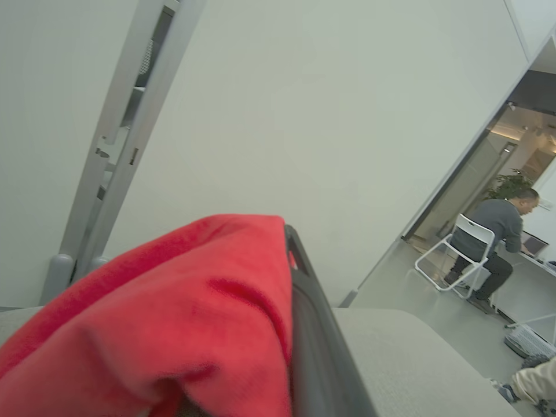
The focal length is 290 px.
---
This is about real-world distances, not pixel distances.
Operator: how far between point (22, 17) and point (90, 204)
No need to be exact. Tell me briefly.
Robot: That's roughly 317 mm.
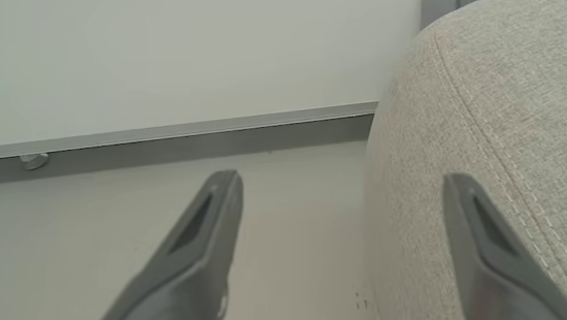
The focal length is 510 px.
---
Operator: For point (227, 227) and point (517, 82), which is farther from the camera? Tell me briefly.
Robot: Probably point (517, 82).
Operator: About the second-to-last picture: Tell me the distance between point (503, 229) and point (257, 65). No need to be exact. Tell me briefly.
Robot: ~2861 mm
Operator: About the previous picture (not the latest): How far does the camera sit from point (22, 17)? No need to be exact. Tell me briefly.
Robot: That's 368 mm.
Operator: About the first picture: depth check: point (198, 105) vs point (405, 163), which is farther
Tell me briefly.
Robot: point (405, 163)
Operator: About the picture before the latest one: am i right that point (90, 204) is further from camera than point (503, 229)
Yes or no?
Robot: no
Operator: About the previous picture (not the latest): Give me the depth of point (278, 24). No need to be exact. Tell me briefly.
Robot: Point (278, 24) sits about 538 mm away.
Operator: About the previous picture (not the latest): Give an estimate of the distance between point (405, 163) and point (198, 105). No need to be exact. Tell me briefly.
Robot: Straight line: 674 mm.
